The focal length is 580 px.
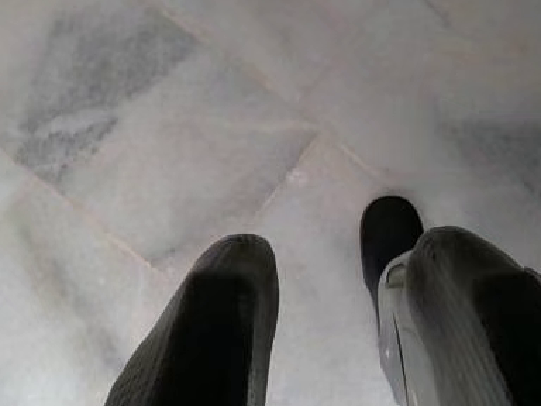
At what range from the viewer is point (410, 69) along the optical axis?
0.642 meters

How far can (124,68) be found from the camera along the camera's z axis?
27.25 inches

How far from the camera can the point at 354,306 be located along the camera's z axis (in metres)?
0.637

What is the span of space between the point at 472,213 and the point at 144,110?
0.395m

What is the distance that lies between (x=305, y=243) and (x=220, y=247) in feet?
1.843

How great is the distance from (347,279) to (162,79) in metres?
0.317

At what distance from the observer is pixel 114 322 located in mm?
685

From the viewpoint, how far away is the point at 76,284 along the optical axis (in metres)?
0.695

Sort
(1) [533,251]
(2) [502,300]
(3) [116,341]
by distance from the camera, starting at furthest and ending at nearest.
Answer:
(3) [116,341]
(1) [533,251]
(2) [502,300]

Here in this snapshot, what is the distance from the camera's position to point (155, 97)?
26.94 inches

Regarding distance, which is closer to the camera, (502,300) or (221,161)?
(502,300)

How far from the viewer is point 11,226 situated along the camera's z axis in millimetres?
710

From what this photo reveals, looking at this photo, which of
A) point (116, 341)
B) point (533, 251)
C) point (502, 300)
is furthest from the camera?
point (116, 341)

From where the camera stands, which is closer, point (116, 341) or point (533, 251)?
point (533, 251)

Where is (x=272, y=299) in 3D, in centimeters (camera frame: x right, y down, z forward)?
(0.0, 1.6, 9.3)

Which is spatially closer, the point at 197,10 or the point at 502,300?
the point at 502,300

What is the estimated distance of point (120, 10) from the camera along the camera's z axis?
699mm

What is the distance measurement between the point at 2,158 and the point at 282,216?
0.351m

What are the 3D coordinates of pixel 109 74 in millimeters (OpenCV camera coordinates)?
(-191, -153, 695)

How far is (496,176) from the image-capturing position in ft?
2.040

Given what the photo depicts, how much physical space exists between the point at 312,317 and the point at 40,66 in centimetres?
44.4

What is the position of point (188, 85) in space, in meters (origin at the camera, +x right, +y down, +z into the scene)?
(-0.096, -0.137, 0.680)

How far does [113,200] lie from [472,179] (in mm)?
414
